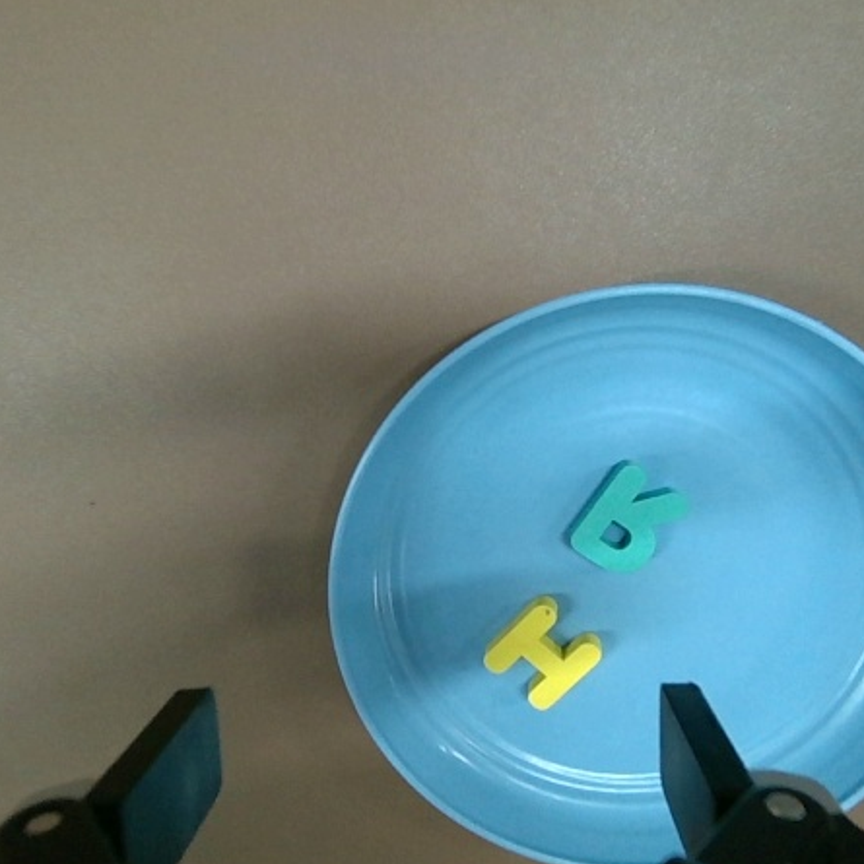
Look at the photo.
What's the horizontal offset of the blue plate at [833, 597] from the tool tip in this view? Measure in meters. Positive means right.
+0.125
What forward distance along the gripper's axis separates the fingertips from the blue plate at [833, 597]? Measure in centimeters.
8.1
